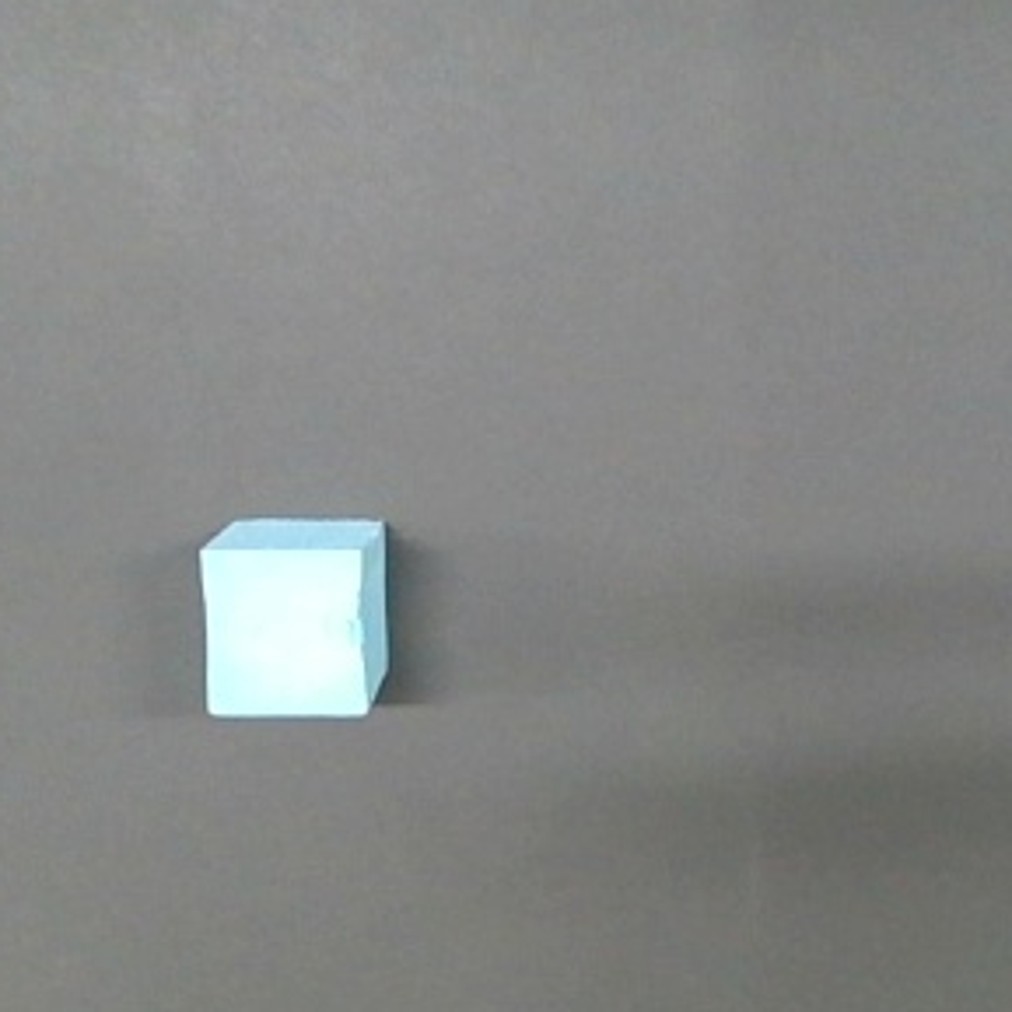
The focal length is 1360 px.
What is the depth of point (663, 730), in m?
0.56
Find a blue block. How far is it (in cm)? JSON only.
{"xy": [295, 590], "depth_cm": 48.4}
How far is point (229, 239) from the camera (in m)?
0.51
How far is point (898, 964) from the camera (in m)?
0.59
